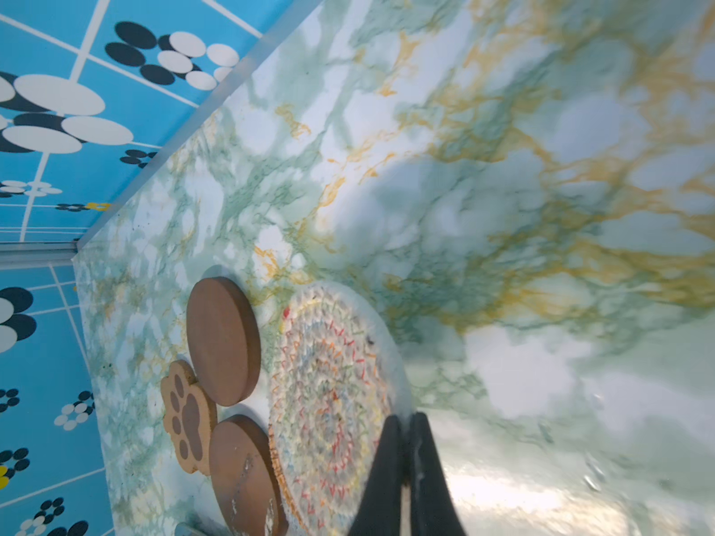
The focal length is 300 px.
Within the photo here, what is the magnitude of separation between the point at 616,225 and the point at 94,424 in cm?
93.8

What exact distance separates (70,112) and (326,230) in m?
0.316

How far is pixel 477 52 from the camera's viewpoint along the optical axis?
0.423 feet

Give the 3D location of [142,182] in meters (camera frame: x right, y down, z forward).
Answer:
(-0.285, -0.110, 0.449)

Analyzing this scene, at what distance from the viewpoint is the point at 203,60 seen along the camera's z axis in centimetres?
28.5

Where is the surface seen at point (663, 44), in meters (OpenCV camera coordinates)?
(0.106, -0.073, 0.087)

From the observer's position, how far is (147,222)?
404 millimetres

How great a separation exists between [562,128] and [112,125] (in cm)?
43.7

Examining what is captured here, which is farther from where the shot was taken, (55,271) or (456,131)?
(55,271)

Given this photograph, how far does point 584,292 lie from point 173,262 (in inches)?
15.29

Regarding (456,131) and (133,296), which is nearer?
(456,131)

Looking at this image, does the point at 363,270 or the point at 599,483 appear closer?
the point at 599,483

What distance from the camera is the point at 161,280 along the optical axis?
1.282 feet

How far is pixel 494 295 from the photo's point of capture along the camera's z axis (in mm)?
133

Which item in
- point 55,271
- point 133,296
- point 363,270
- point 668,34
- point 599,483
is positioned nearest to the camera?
point 668,34

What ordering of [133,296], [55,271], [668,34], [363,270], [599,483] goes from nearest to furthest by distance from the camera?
[668,34] → [599,483] → [363,270] → [133,296] → [55,271]

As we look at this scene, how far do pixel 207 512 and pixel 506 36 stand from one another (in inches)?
19.17

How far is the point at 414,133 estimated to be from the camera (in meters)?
0.153

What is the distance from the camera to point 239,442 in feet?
0.926

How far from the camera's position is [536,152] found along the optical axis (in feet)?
0.383

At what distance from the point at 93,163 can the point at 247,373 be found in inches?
14.29

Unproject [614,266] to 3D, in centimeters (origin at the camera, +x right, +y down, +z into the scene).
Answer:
(9.9, 0.0, 10.2)

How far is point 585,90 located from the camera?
4.07 inches
